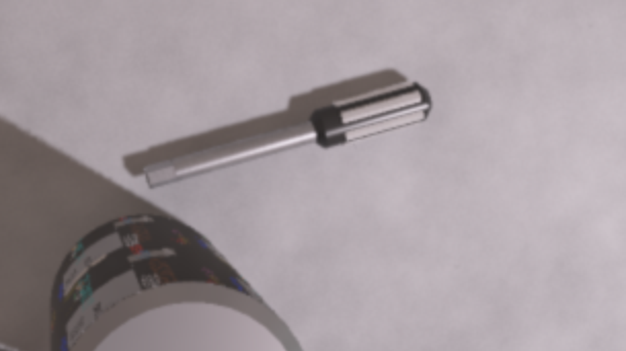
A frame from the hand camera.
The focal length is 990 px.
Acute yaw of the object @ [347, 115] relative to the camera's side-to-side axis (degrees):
14
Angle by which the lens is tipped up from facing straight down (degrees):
16
